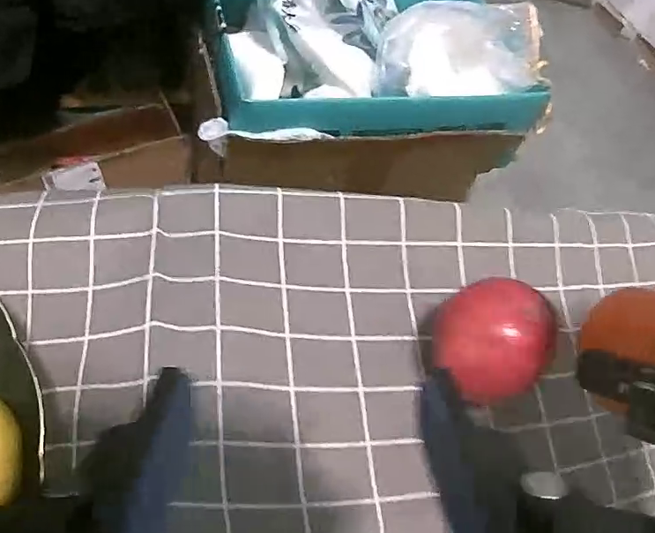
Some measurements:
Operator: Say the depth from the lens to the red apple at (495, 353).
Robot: 268 mm
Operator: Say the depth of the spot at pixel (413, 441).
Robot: 295 mm
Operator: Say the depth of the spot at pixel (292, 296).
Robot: 323 mm
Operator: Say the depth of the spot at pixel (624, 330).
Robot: 223 mm
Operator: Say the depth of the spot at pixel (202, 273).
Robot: 309 mm
